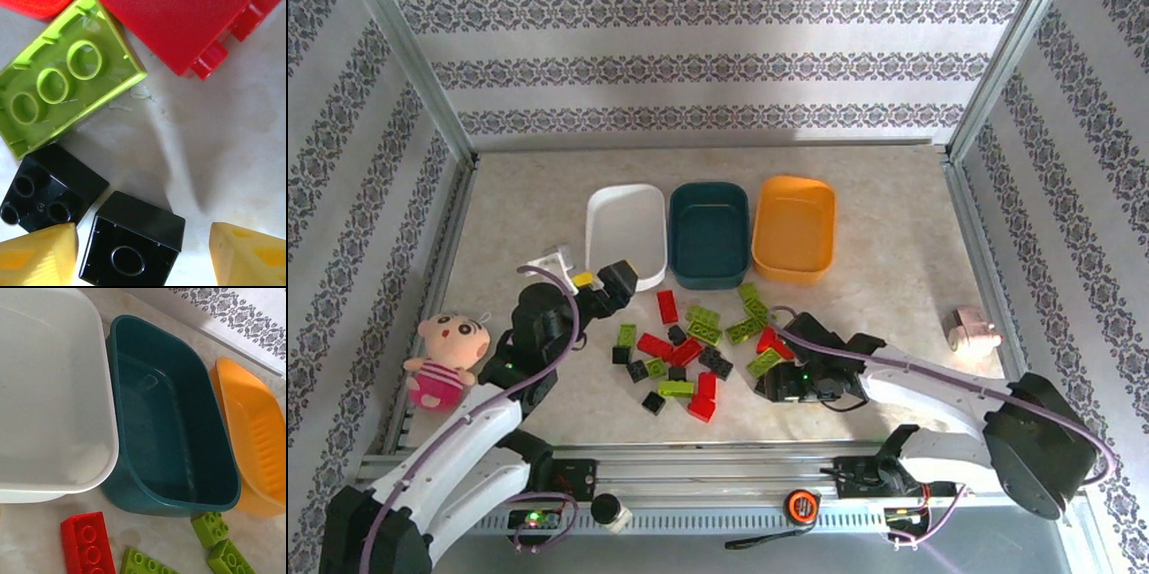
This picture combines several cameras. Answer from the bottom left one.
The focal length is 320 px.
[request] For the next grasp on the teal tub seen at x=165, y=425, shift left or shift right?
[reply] right
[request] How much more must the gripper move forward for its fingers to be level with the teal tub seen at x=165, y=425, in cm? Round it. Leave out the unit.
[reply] 29
